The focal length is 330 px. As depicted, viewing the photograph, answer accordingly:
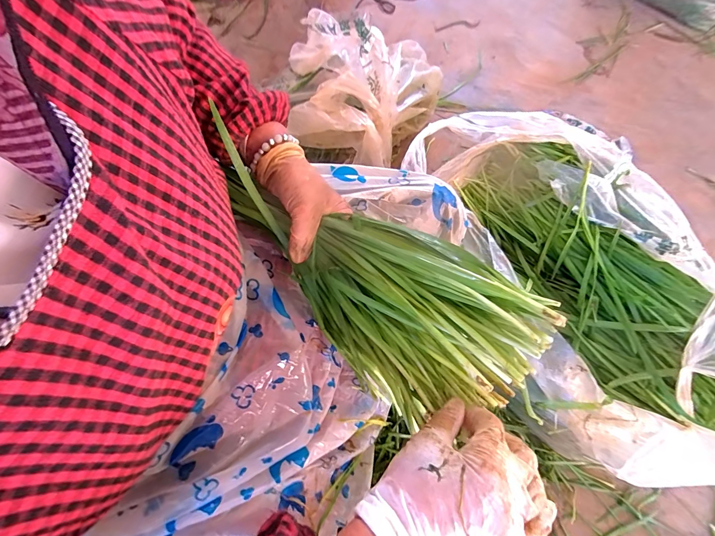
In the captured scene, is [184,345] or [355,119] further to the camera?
[355,119]

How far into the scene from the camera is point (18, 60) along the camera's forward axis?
0.131 meters

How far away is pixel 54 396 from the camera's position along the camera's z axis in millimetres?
152

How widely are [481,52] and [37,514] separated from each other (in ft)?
5.007

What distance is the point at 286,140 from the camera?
0.343 meters

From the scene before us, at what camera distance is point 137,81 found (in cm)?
19.3

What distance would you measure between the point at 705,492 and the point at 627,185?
738 mm

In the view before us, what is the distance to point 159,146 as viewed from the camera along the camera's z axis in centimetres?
20.4

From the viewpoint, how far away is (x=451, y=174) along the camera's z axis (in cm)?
59.7

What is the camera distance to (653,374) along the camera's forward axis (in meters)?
0.470

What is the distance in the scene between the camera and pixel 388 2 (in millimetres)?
1271

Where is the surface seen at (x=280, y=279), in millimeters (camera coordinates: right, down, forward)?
(-92, 14, 396)

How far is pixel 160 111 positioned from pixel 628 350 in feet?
2.089

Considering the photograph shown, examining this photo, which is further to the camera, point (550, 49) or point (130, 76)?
point (550, 49)

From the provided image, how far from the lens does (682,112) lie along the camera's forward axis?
3.680 ft

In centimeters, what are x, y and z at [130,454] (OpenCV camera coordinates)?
(-13.4, 11.0, 19.7)

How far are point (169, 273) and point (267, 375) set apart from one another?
0.173m

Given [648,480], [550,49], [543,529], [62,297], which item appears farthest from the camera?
[550,49]

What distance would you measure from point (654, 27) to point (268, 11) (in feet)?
4.849

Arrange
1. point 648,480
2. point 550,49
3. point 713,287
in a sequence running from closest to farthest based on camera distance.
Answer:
point 648,480
point 713,287
point 550,49

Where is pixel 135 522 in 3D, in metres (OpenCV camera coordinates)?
(-0.194, 0.222, 0.291)

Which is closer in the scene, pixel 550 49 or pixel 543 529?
pixel 543 529

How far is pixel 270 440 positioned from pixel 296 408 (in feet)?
0.129
